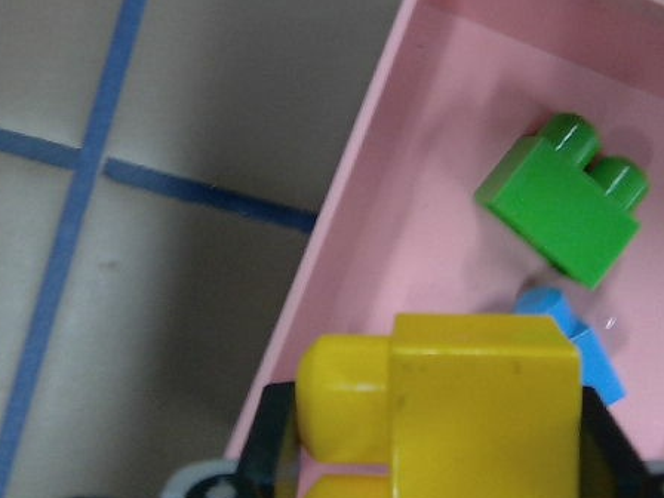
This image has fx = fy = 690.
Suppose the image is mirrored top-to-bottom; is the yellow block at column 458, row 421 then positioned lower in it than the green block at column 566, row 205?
no

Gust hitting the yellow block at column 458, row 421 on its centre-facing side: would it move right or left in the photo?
right

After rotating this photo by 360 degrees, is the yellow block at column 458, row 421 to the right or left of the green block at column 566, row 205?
left

